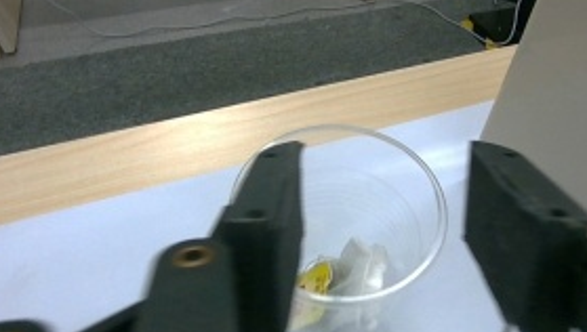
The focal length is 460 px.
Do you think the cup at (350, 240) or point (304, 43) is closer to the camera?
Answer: the cup at (350, 240)
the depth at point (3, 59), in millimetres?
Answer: Looks like 1407 mm.
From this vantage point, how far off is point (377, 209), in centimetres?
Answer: 18 cm, roughly.
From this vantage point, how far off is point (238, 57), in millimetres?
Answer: 1410 mm, roughly.
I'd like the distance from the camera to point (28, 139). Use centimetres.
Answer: 120 cm from the camera.
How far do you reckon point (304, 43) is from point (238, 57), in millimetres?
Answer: Somewhere around 217 mm.
